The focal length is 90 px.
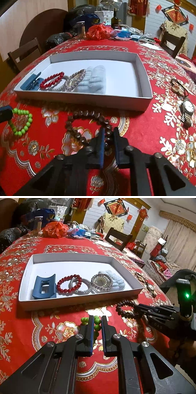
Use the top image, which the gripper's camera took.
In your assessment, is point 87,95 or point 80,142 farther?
point 87,95

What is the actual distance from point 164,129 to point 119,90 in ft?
0.370

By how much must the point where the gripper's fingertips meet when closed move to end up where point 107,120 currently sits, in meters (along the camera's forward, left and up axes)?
(0.010, -0.002, 0.015)

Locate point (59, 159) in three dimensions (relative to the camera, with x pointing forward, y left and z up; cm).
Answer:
(6.1, 3.4, -5.0)

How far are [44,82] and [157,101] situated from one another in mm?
279

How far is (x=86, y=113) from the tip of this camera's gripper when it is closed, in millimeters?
46

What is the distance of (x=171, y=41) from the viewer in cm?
49.5

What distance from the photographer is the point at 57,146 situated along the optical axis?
0.115 metres

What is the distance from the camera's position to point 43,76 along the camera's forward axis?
26.8 cm

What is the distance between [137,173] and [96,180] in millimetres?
69

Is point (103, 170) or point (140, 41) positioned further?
point (140, 41)

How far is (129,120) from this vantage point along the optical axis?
136 millimetres

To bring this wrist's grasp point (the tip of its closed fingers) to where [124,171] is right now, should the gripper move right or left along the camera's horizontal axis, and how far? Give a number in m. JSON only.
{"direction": "right", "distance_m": 0.018}

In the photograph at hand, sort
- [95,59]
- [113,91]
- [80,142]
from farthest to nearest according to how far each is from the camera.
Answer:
1. [95,59]
2. [113,91]
3. [80,142]

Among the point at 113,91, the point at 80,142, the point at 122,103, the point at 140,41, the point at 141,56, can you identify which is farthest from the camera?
the point at 140,41

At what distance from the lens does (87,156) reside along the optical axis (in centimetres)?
6.7

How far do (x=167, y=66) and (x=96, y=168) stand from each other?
1.302 feet

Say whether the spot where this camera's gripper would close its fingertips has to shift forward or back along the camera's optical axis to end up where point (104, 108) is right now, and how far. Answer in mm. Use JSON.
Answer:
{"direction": "forward", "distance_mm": 32}

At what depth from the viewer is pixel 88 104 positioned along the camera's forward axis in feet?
0.517

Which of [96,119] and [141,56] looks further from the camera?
[141,56]

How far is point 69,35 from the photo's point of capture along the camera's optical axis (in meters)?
0.894

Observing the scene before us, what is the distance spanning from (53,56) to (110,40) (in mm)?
434

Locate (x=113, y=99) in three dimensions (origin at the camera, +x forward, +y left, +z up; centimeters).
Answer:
(13.3, -2.3, -0.2)

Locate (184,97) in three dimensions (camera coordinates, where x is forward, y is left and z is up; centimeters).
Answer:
(15.5, -21.0, 0.7)

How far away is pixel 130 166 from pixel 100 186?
0.198ft

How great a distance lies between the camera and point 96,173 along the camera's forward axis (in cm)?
8.7

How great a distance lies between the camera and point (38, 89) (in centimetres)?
21.5
